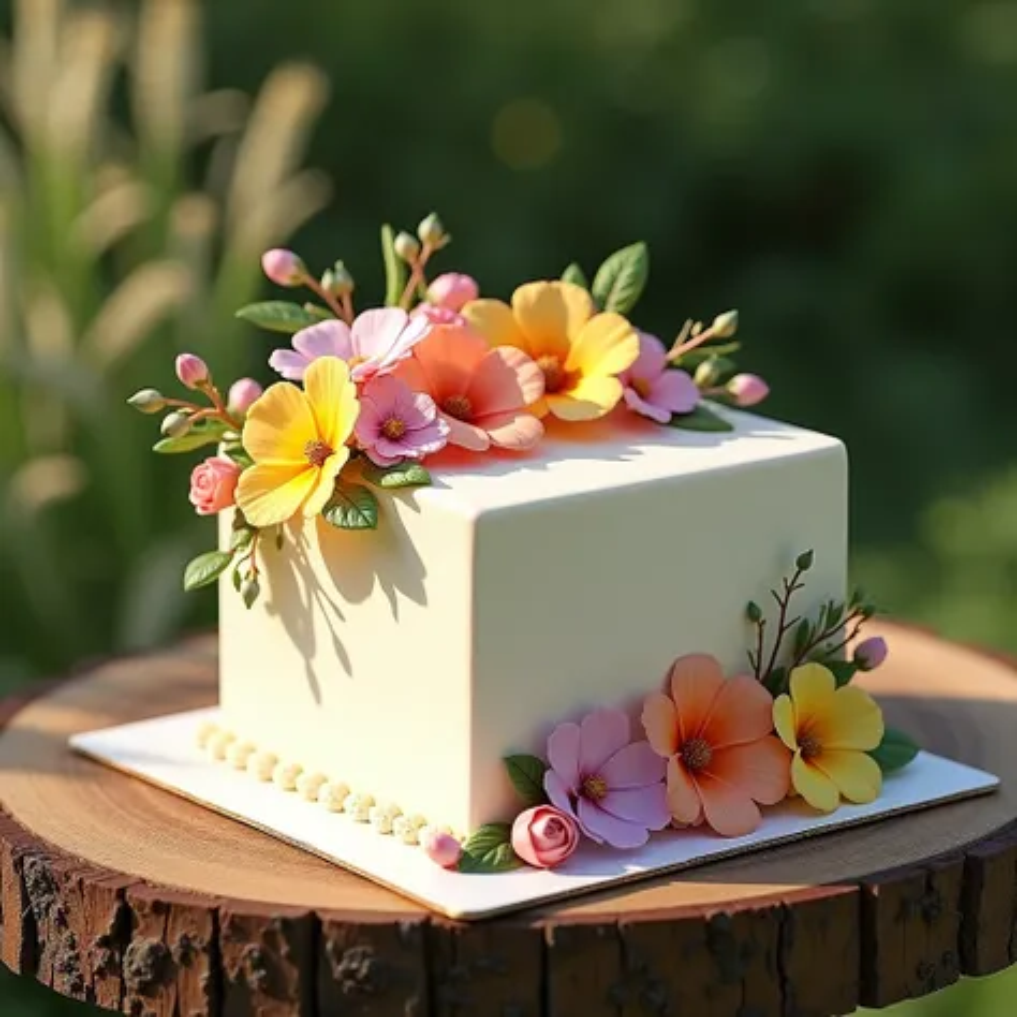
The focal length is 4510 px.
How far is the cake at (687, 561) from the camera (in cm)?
160.8
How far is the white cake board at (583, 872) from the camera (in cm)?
160.5
